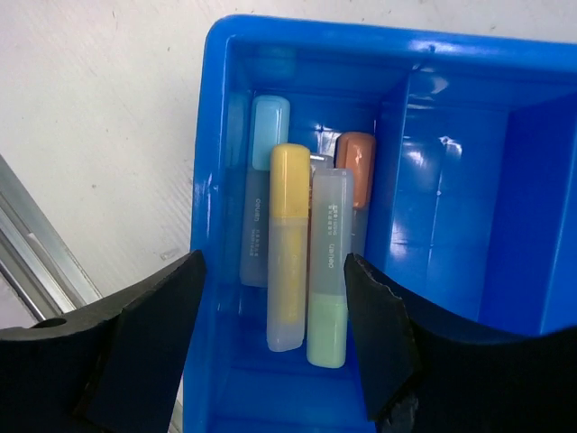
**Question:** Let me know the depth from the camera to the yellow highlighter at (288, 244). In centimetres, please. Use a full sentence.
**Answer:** The range from the camera to the yellow highlighter at (288, 244) is 19.8cm.

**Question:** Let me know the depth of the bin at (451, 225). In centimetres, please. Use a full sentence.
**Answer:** The range from the camera to the bin at (451, 225) is 23.0cm.

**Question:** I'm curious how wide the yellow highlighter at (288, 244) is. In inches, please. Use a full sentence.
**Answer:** The estimated width of the yellow highlighter at (288, 244) is 0.8in.

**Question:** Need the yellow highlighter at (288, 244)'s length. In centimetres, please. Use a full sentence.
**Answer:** The true length of the yellow highlighter at (288, 244), not its pixel size, is 11.5cm.

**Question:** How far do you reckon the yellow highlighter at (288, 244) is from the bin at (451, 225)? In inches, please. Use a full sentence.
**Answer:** distance from the yellow highlighter at (288, 244) to the bin at (451, 225) is roughly 4.4in

